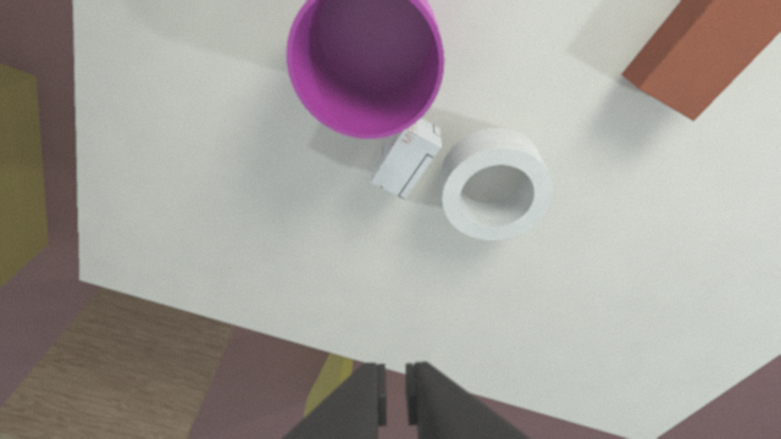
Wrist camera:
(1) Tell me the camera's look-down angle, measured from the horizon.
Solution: Approximately 55 deg
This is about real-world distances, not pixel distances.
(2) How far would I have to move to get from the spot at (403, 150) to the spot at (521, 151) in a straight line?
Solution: Approximately 11.4 cm
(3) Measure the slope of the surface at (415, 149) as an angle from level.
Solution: Approximately 0 deg
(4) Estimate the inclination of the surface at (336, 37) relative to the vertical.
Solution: Approximately 90 deg
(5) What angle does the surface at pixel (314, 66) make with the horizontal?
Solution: Approximately 88 deg
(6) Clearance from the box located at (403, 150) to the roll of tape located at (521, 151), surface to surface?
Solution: Approximately 2.3 cm
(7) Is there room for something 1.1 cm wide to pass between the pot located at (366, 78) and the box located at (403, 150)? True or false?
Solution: True
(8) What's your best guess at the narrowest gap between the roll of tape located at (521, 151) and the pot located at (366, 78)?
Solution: Approximately 7.9 cm
